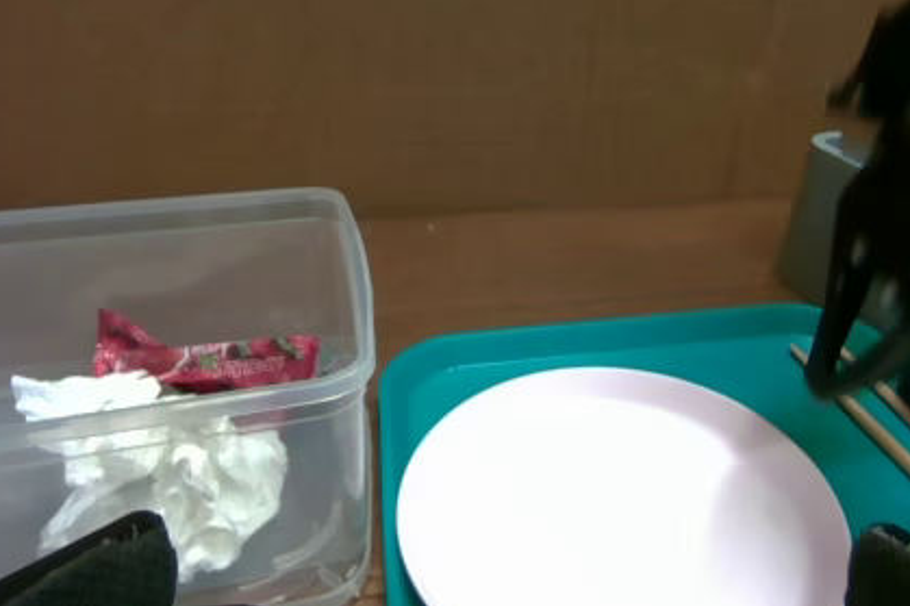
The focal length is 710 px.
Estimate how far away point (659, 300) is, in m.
0.495
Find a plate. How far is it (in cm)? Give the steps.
Position in the image: (626, 535)
Endpoints: (396, 528), (848, 528)
Size in pixels = 848 − 396 = 452 px
Actual size ≈ 18.3 cm
Distance from the camera = focal length × actual size / size in pixels = 710 × 18.3 / 452 = 28.7 cm
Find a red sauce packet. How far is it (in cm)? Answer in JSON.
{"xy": [200, 368], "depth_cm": 34.3}
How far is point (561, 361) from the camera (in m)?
0.421
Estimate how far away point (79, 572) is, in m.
0.075
